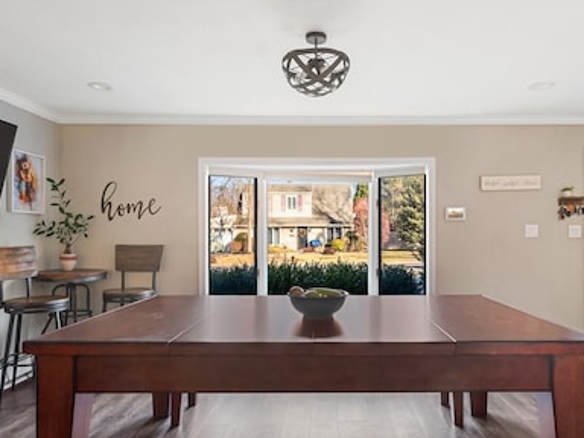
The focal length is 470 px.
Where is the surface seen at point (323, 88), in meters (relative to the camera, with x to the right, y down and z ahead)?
(0.17, -0.69, 2.55)

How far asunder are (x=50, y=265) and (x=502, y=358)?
4239mm

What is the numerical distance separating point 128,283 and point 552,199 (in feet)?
13.9

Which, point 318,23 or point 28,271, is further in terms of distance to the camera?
point 28,271

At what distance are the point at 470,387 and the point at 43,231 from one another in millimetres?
4014

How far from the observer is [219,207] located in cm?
493

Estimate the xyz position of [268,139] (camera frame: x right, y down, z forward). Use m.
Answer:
(-0.22, -0.78, 4.71)

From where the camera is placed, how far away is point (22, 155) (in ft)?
13.8

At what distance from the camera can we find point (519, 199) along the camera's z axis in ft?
14.8

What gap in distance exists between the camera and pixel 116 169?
15.6ft

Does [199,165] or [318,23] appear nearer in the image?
[318,23]

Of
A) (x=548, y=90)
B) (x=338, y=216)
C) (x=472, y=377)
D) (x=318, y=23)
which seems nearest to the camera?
(x=472, y=377)

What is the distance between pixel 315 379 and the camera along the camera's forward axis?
1778 millimetres

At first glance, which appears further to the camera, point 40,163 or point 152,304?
point 40,163

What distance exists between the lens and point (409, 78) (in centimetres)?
344

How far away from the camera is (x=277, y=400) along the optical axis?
339 cm

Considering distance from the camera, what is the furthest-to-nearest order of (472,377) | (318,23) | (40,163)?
(40,163) > (318,23) > (472,377)

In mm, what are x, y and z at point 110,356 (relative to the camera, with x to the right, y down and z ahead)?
(-683, 525, 1817)

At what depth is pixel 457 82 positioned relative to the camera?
3.54 metres

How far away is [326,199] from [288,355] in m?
4.19

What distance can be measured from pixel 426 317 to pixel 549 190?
118 inches

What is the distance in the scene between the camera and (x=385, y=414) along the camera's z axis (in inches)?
120

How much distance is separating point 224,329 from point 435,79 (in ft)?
8.19
